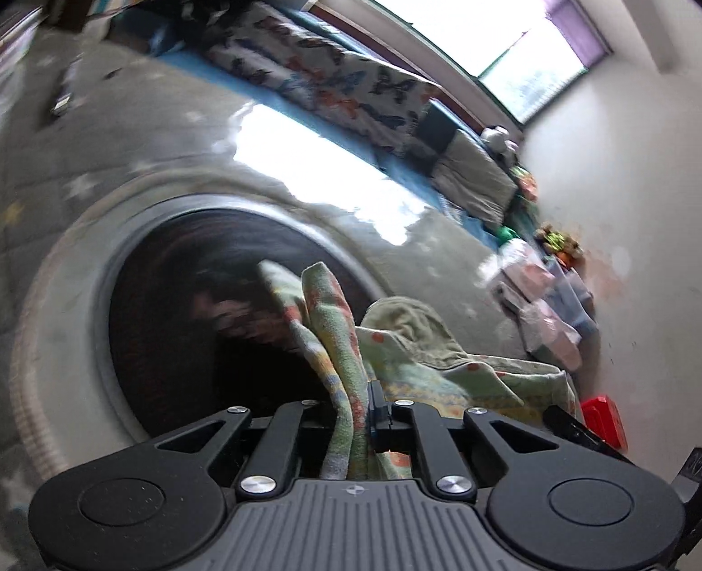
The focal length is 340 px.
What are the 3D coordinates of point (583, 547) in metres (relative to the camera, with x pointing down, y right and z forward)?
(0.043, 0.039, 0.032)

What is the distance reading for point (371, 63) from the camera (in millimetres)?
1476

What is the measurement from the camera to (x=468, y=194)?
1.911 metres

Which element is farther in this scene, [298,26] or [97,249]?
[298,26]

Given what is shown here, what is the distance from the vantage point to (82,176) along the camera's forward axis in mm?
186

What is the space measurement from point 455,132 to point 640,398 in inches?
72.75

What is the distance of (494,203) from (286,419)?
7.256 feet

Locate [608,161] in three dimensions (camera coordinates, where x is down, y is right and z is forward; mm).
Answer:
(-921, 1811, 1755)

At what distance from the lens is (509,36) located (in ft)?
6.462

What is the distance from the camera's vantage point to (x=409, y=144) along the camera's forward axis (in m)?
1.827

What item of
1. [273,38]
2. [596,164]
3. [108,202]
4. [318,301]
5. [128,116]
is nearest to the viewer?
[318,301]

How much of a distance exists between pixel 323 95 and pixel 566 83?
2369 mm

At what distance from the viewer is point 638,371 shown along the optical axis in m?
1.239

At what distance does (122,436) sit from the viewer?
127 mm

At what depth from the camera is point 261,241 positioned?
269 mm

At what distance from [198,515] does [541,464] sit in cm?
7.1

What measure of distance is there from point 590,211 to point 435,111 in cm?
122.9

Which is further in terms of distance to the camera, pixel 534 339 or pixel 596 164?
pixel 596 164

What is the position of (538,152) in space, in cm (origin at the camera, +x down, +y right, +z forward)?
(-115.1, 156.9, 238.0)

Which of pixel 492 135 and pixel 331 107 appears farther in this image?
pixel 492 135

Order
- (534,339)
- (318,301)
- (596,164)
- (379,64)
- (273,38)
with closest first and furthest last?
1. (318,301)
2. (534,339)
3. (273,38)
4. (379,64)
5. (596,164)

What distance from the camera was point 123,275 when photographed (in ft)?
0.581

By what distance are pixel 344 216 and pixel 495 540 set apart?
35.0 cm
